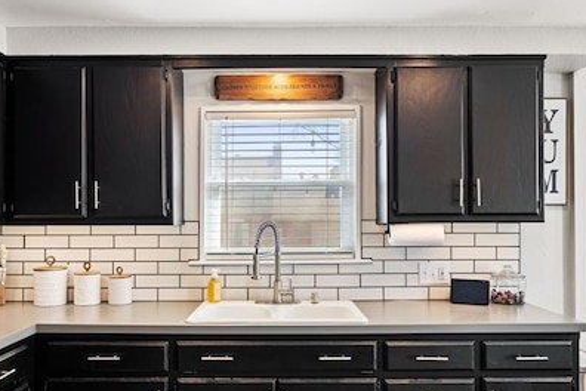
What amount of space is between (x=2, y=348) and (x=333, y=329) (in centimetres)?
137

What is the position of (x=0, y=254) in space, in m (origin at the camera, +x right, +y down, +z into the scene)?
(-1.58, 0.32, 2.93)

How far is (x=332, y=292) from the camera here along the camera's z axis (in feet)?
10.2

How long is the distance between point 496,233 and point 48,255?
8.26ft

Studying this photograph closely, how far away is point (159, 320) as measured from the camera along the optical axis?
8.20 ft

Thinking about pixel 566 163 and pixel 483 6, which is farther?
pixel 566 163

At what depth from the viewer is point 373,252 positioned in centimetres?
311

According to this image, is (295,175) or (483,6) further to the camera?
(295,175)

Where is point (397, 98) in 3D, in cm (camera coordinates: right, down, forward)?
(53, -49, 286)

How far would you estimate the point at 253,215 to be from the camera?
314 cm

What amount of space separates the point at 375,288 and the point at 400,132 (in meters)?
0.88

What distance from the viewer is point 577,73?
324cm

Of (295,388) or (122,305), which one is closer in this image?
(295,388)

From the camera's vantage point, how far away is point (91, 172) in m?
2.78

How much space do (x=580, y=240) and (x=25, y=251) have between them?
3147 millimetres

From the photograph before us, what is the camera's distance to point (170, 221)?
111 inches

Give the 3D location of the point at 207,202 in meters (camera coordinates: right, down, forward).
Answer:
(-0.48, 0.04, 3.11)

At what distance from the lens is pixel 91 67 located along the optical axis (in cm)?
281

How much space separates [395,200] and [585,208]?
4.00ft

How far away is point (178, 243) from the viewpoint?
3069mm

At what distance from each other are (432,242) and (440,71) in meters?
0.88
